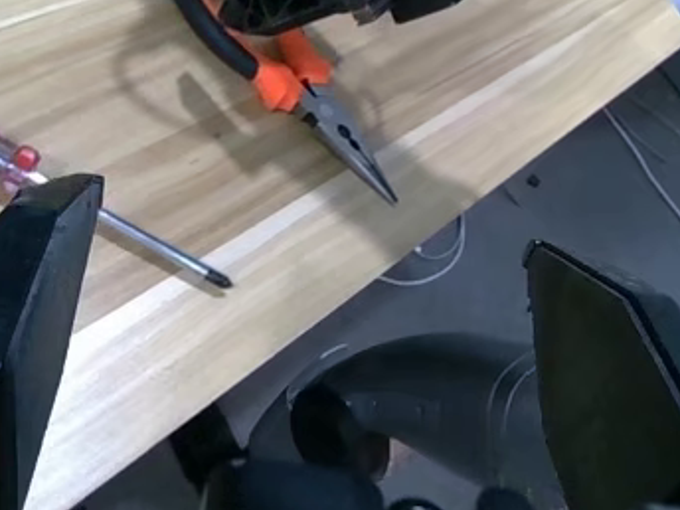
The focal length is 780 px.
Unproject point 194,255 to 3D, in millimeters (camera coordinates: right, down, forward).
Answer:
(-62, 0, 327)

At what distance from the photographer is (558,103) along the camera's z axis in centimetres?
46.9

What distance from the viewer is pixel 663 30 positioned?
54.9 cm

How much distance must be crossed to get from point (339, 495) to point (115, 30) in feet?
1.097

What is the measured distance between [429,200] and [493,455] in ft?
0.715

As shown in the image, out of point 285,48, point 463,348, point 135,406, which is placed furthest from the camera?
point 463,348

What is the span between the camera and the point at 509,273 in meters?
1.184

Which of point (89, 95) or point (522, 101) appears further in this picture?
point (522, 101)

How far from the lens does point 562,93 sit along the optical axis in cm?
47.3

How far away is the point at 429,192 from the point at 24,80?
20.1 cm

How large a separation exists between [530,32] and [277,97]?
0.646ft

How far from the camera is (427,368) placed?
58.6cm

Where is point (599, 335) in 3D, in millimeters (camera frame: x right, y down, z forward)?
(34, 10, 108)

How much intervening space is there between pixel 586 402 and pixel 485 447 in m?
0.445

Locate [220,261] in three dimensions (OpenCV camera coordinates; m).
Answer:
(-0.052, 0.003, 0.332)

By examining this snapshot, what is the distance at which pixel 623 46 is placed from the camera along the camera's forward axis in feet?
1.705

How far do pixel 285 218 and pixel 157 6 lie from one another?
12.5 cm

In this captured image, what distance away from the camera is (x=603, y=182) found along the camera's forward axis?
136.6 centimetres

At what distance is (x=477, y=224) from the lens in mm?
1198

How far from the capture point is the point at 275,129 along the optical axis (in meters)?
0.373

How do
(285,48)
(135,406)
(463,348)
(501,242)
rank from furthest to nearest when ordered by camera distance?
(501,242), (463,348), (285,48), (135,406)

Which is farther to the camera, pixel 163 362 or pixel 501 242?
pixel 501 242

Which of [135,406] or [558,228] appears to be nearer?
[135,406]
